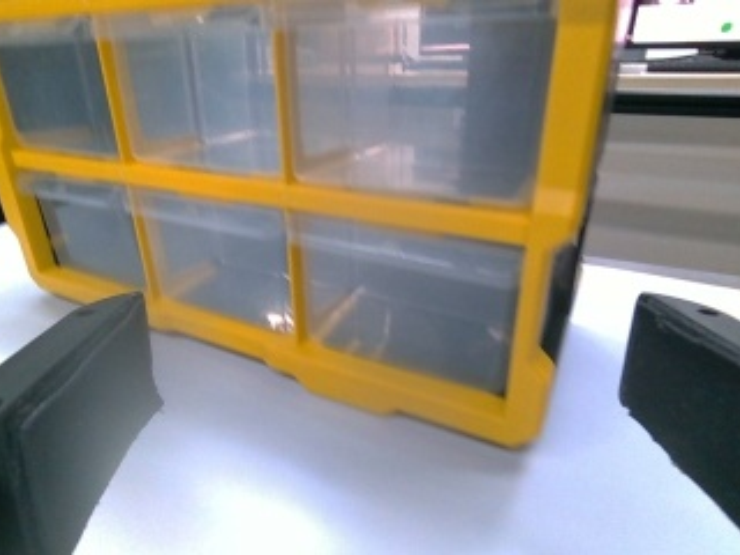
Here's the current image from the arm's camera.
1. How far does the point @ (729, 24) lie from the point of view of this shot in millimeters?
around 1381 millimetres
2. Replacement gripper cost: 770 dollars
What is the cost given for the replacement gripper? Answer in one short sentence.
The replacement gripper costs 770 dollars.
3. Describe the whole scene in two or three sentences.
A yellow-framed unit with clear compartments stands on a white surface, tilted in the view. Dark gripper fingers show at the left and right edges. Part of a blurry room is visible in the background at the upper right.
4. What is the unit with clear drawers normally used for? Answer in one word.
Storage
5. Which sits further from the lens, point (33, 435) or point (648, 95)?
point (648, 95)
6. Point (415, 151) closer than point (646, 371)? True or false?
false
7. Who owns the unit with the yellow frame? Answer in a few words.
Can't tell from the photo.
